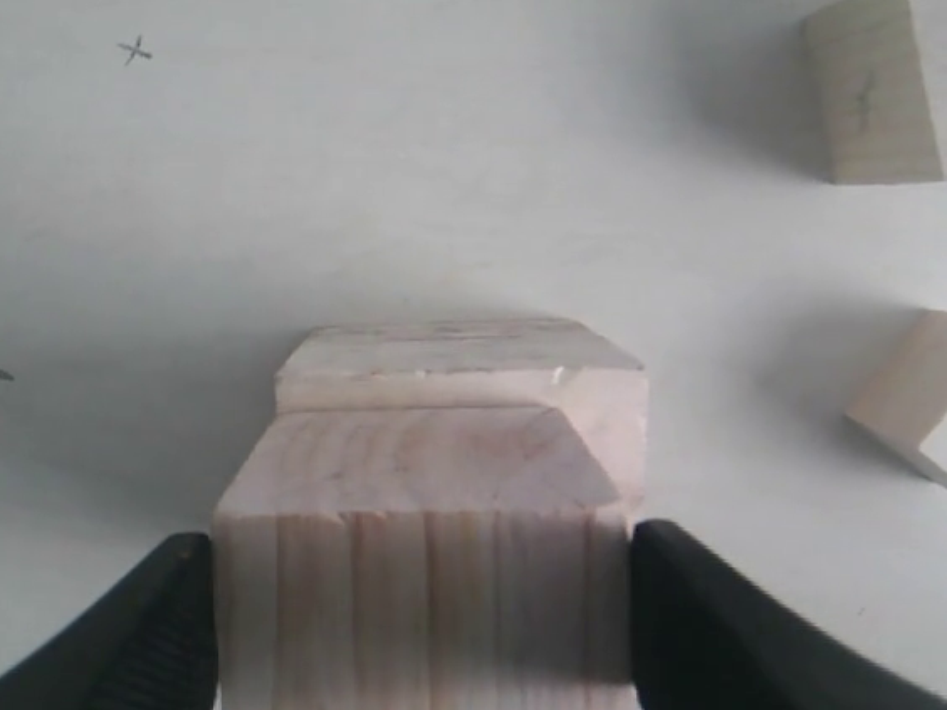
Give me the depth of the smallest cube @ (900, 408). (in inches)
Answer:
9.2 inches
side-to-side offset of the smallest cube @ (900, 408) from fingertips
(in inches)
Answer:
right 5.4 inches
